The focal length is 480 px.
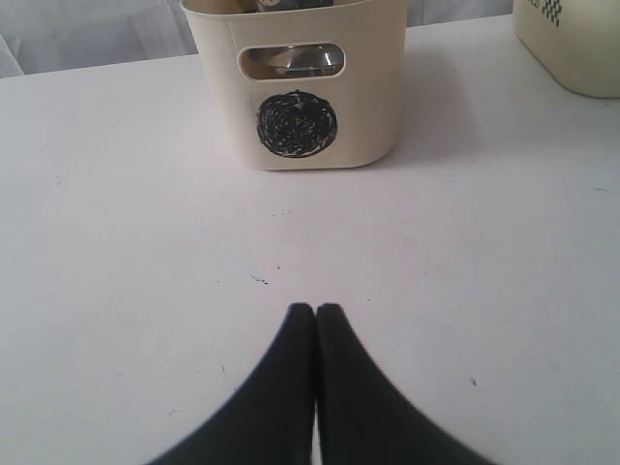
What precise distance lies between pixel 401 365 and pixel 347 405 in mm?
208

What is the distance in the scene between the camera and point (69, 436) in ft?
0.845

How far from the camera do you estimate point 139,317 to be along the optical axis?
0.319 m

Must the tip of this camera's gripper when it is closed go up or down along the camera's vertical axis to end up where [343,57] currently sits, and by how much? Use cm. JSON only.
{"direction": "up", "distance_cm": 14.8}

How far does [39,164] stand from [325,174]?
0.989 ft

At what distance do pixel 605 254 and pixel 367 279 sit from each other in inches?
6.19

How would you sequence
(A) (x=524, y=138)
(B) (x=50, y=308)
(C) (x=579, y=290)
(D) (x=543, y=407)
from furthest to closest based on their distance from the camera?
(A) (x=524, y=138) → (B) (x=50, y=308) → (C) (x=579, y=290) → (D) (x=543, y=407)

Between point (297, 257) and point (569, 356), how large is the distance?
0.178 metres

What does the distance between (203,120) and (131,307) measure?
26.4cm

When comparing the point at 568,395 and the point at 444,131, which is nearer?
the point at 568,395

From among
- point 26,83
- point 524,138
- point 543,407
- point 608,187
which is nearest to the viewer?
point 543,407

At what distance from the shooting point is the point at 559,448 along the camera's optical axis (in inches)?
8.86

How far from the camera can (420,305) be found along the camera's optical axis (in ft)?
0.983

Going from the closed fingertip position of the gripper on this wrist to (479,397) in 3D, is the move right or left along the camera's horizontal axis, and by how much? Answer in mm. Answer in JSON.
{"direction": "right", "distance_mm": 87}

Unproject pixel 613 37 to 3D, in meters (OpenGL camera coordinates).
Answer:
(0.263, 0.150, -0.414)

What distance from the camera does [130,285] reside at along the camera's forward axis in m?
0.344

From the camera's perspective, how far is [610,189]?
1.204 feet

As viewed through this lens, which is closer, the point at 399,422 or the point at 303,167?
the point at 399,422

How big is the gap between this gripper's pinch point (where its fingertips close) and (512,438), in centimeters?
16.6

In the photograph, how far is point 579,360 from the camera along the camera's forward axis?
0.259m

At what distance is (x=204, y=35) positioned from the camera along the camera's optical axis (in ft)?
1.150

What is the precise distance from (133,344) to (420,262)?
0.196 meters

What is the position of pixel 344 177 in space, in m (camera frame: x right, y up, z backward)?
(0.032, 0.029, -0.418)

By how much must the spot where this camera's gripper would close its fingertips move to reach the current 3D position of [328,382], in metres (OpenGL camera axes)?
(0.002, 0.002, 0.037)

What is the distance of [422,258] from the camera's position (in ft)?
1.088

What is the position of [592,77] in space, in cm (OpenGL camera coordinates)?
(26.6, 12.6, -45.1)

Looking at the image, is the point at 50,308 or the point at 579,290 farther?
the point at 50,308
